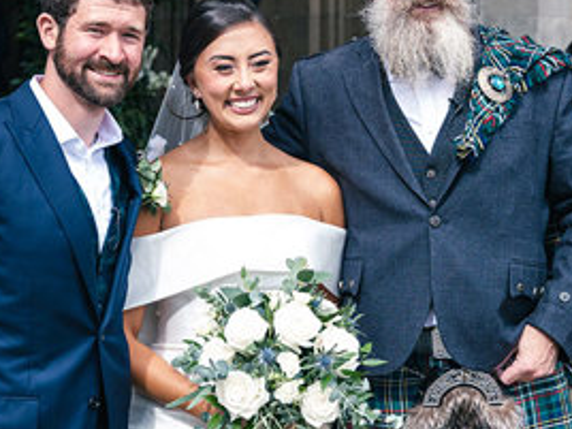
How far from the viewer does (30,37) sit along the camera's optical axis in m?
8.39

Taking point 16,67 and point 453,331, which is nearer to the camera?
point 453,331

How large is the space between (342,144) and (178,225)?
0.40m

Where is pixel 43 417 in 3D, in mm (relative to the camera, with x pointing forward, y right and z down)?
(2350, -412, 345)

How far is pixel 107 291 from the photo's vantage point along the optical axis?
2.47m

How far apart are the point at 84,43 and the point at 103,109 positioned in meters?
0.14

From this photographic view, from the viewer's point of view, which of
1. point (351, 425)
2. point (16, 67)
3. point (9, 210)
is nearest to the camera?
point (9, 210)

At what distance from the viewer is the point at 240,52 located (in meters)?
2.64

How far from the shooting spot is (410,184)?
2767 mm

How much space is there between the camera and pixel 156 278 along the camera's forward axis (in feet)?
8.76

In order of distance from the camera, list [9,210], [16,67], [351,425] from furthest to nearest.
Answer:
[16,67] > [351,425] > [9,210]

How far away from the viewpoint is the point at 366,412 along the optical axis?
8.21ft

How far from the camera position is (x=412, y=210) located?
276 centimetres

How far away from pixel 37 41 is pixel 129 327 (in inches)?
231

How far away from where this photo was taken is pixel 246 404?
2.43 meters

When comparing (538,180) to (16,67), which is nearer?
(538,180)

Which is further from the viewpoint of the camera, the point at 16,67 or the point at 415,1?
the point at 16,67

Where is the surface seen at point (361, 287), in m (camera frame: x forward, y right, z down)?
(2.78, 0.15, 0.15)

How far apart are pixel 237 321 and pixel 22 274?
15.4 inches

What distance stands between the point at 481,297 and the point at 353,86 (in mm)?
526

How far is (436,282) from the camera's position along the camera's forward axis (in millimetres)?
2736

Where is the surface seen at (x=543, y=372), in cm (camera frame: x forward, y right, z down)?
(272, 52, 32)

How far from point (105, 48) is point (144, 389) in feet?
2.26
